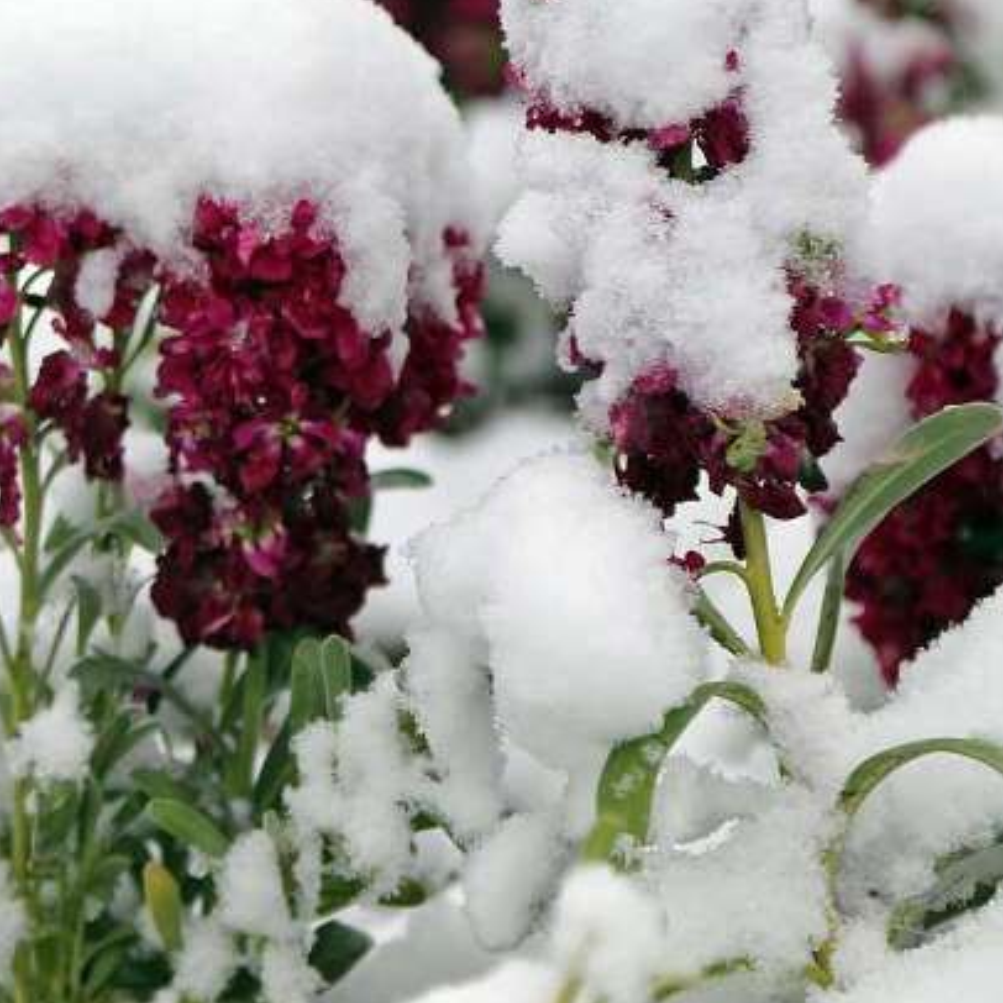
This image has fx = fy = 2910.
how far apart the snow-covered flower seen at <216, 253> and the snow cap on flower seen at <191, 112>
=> roughly 0.036 m
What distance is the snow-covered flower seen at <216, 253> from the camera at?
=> roughly 0.613 m
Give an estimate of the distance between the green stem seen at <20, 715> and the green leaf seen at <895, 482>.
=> roughly 0.206 m
